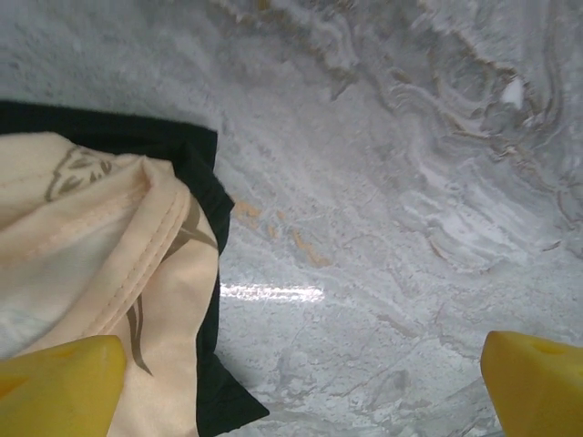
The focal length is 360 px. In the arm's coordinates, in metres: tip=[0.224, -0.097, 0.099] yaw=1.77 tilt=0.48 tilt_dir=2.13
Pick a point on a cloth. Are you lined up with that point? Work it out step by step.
Cloth: pixel (225, 405)
Where the gripper would land: (219, 245)
Offset right in the picture ≈ -0.006 m
Offset up in the picture ≈ -0.076 m
Picture right, in the arm's axes = (cos(yaw), sin(yaw)) = (cos(1.77), sin(1.77)) = (-0.198, 0.980)
Picture up, in the arm's axes = (-sin(yaw), cos(yaw)) = (-0.980, -0.198)
Move = offset right × picture right + offset up × picture up = -0.006 × (-0.198, 0.980) + (-0.076) × (-0.980, -0.198) = (0.076, 0.009) m
Goal = tip + move = (0.224, -0.097) + (0.076, 0.009) = (0.300, -0.088) m
Length of the move = √(0.076² + 0.009²) = 0.077 m
Lined up (within 0.02 m)? 0.077 ≥ 0.02, so no
